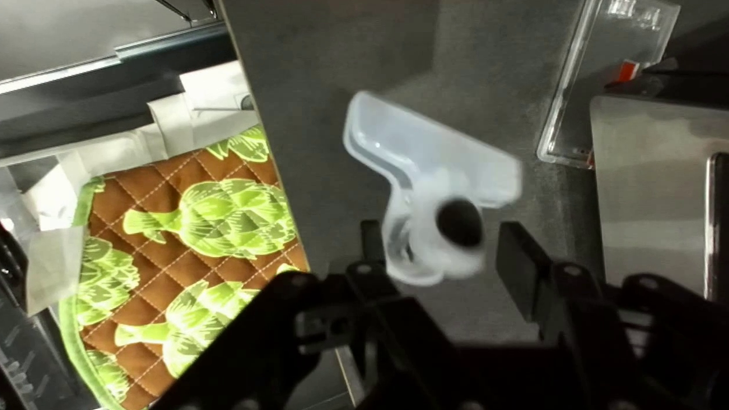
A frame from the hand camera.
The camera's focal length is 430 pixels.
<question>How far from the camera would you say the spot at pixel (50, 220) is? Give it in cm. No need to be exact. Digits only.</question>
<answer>29</answer>
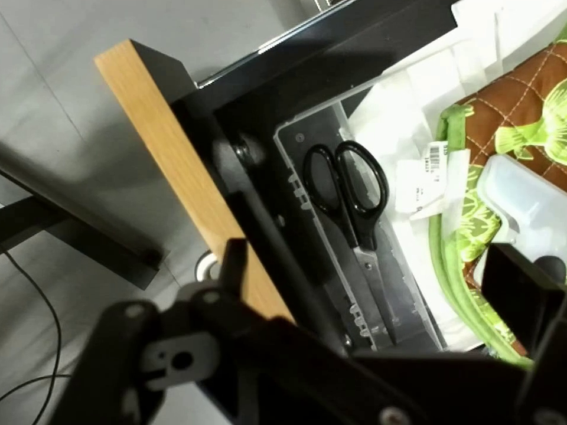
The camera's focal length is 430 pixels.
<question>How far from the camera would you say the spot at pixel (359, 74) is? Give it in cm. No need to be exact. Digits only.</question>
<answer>28</answer>
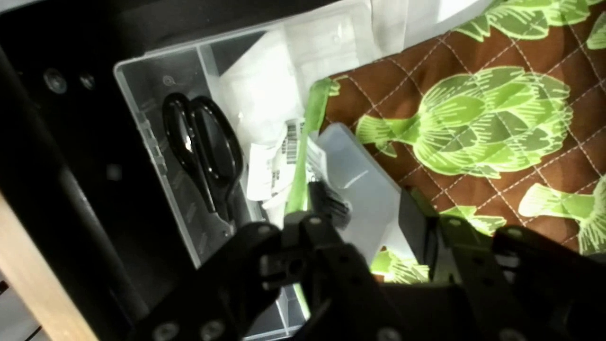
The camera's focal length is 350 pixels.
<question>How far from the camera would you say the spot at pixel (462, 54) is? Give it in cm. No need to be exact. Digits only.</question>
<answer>16</answer>
